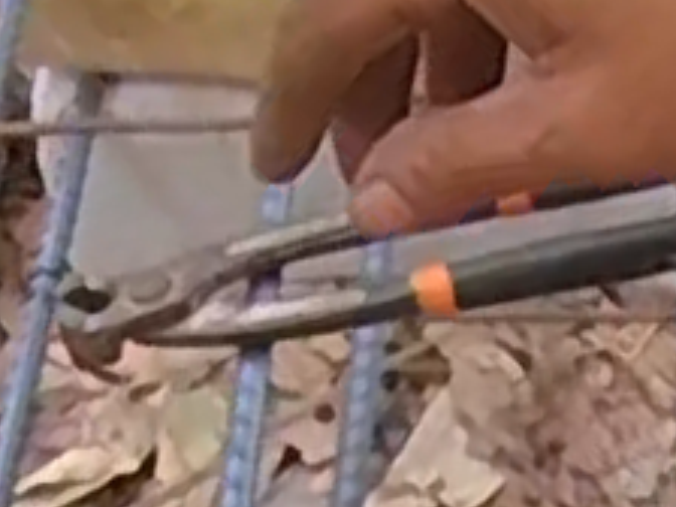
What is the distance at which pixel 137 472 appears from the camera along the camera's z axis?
28.30 inches

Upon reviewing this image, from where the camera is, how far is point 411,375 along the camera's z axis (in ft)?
2.390

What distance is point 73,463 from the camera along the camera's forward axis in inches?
28.34

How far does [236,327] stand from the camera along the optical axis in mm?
526

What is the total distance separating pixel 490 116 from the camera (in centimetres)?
36.9

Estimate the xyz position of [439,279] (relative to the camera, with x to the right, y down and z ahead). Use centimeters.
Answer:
(2.8, 0.7, 52.8)

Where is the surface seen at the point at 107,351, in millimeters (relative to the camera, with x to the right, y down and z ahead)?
(-63, 27, 534)

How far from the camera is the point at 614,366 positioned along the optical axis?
0.733m

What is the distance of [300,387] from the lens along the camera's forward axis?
0.716m

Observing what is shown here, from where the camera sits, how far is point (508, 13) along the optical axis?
354 mm

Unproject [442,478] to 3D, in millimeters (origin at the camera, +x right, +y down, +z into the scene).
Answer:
(38, 83, 705)

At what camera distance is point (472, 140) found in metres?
0.371
